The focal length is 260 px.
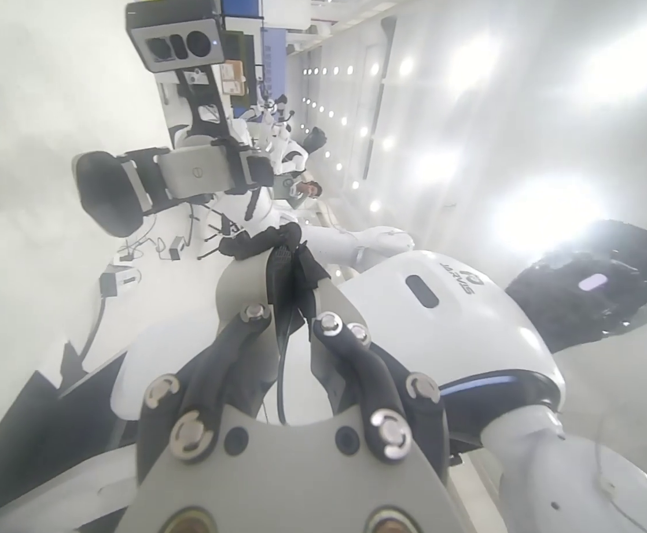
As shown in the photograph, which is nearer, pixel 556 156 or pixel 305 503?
pixel 305 503

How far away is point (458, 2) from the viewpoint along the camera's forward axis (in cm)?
370.5

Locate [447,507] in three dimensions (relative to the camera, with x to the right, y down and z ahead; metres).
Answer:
(0.023, 0.045, 0.052)

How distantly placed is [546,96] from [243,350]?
4.343 meters

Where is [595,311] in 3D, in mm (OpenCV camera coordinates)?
(418, 69, 449)

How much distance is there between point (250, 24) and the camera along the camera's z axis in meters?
3.924

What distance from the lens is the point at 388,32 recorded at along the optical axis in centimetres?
479.1

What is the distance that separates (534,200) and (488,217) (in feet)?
1.699

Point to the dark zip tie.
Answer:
(285, 354)

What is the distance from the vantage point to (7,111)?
0.219 metres

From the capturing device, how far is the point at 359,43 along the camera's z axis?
5.333 meters

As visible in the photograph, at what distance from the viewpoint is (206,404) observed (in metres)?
0.061

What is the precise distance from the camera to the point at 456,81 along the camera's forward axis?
12.655 ft

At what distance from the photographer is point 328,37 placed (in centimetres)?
565.5

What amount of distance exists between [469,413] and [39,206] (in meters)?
0.567

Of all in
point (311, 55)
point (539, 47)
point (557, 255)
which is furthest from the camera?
point (311, 55)

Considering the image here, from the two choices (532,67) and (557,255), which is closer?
(557,255)

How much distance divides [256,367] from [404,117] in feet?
18.240
